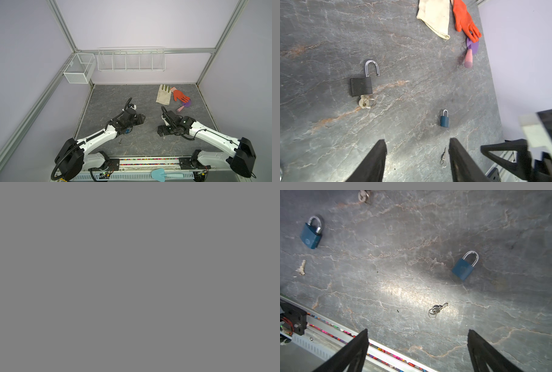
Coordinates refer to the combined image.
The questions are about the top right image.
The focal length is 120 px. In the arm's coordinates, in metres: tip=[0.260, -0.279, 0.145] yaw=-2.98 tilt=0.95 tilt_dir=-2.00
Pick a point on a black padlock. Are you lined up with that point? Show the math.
Black padlock: at (360, 86)
Where the gripper would land if lowered vertically: (365, 130)
Error right in the image ≈ -0.018 m
Error up in the image ≈ 0.067 m
Image right, in the arm's axes = (cos(yaw), sin(yaw)) = (cos(-2.98), sin(-2.98)) = (-0.987, -0.161)
Image up, in the arm's axes = (-sin(yaw), cos(yaw)) = (0.161, -0.987)
Move = error right * image right + error up * image up = -0.018 * (-0.987, -0.161) + 0.067 * (0.161, -0.987) = (0.029, -0.063) m
New position = tip + move = (0.260, -0.279) + (0.029, -0.063) = (0.289, -0.342) m
Distance to move = sqrt(0.029^2 + (-0.063)^2) = 0.069 m
Lined up (within 0.02 m)? 0.069 >= 0.02, so no
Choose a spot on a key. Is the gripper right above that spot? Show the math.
Key: at (363, 101)
Where the gripper would land if lowered vertically: (365, 130)
Error right in the image ≈ -0.010 m
Error up in the image ≈ 0.044 m
Image right, in the arm's axes = (cos(yaw), sin(yaw)) = (cos(-2.98), sin(-2.98)) = (-0.987, -0.161)
Image up, in the arm's axes = (-sin(yaw), cos(yaw)) = (0.161, -0.987)
Move = error right * image right + error up * image up = -0.010 * (-0.987, -0.161) + 0.044 * (0.161, -0.987) = (0.017, -0.042) m
New position = tip + move = (0.260, -0.279) + (0.017, -0.042) = (0.277, -0.321) m
Distance to move = sqrt(0.017^2 + (-0.042)^2) = 0.045 m
Lined up (within 0.02 m)? 0.045 >= 0.02, so no
